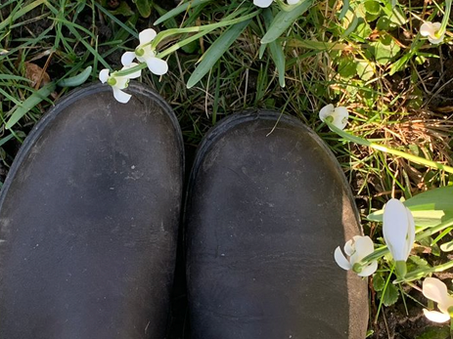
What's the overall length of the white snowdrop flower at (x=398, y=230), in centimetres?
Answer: 2.9cm
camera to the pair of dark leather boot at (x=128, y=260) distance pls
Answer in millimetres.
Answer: 637mm
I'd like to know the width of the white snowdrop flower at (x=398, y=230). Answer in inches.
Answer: 0.6in
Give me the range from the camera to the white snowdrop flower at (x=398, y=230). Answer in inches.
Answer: 19.2in
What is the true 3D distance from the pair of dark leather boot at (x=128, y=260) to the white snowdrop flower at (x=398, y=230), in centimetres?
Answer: 20.0cm
